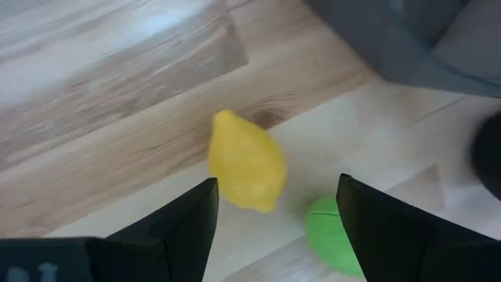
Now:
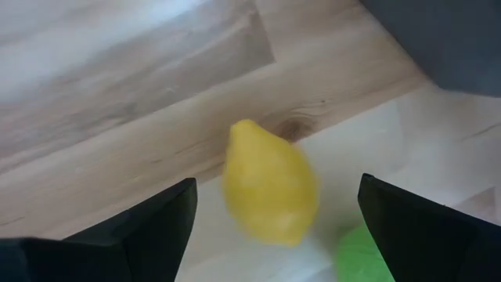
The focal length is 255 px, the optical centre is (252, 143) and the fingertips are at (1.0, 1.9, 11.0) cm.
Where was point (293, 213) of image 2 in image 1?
[266, 187]
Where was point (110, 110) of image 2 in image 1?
[114, 106]
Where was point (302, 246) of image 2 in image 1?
[274, 212]
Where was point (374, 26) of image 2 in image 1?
[329, 32]
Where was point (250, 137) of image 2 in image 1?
[230, 125]
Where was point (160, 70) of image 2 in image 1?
[155, 72]
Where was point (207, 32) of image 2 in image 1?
[193, 40]
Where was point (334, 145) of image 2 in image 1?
[302, 130]
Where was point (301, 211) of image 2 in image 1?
[273, 185]
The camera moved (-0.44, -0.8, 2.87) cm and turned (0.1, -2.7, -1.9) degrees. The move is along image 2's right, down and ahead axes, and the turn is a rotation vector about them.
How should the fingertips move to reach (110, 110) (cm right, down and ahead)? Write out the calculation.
Same point in image 1: (114, 106)
Lens distortion: small
Corrected for the turn = (114, 106) rotated by (-0.1, 2.7, 1.9) degrees = (130, 103)
Shift in x = 130 - 110 = 20 px
Pixels from centre = 130 - 252 = -122 px
Depth = (focal length * move right - pixels from centre * move ahead) / shift = (255 * (-0.44) - (-122) * 2.87) / 20 = (-112.2 - (-350.14)) / 20 = 237.94 / 20 = 11.9 cm
Right of the camera = (x - centre x) * depth / focal length = (110 - 252) * 11.9 / 255 = -6.6 cm
Down from the camera = (y - centre y) * depth / focal length = (110 - 143) * 11.9 / 255 = -1.5 cm
Offset = (right, down, depth) - fingertips = (-6.6, -1.5, 11.9) - (1.0, 1.9, 11.0) = (-7.6, -3.4, 0.9) cm
Would closing now pinch that exact spot? no
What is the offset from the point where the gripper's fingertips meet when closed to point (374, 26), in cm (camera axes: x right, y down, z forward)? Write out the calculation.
Same point in image 1: (329, 32)
Lens distortion: small
Corrected for the turn = (329, 32) rotated by (-0.1, 2.7, 1.9) degrees = (346, 34)
Shift in x = 346 - 374 = -28 px
Pixels from centre = 346 - 252 = 94 px
Depth = (focal length * move right - pixels from centre * move ahead) / shift = (255 * (-0.44) - 94 * 2.87) / (-28) = (-112.2 - 269.78) / (-28) = -381.98 / (-28) = 13.6 cm
Right of the camera = (x - centre x) * depth / focal length = (374 - 252) * 13.6 / 255 = 6.5 cm
Down from the camera = (y - centre y) * depth / focal length = (26 - 143) * 13.6 / 255 = -6.2 cm
Offset = (right, down, depth) - fingertips = (6.5, -6.2, 13.6) - (1.0, 1.9, 11.0) = (5.5, -8.1, 2.6) cm
Would closing now pinch that exact spot? no
